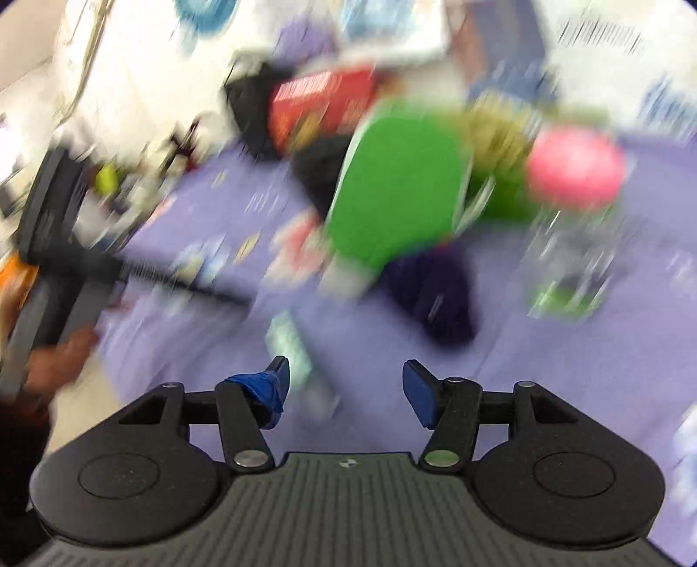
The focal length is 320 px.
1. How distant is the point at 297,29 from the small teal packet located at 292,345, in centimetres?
Approximately 65.4 cm.
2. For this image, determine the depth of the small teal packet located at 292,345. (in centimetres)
I'd say 26.6 cm.
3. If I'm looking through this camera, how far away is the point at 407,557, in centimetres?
Roughly 3.1 cm.
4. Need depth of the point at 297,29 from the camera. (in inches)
Estimated at 20.9 in.
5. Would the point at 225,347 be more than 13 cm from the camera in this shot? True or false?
true
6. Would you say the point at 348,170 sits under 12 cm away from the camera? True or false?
false
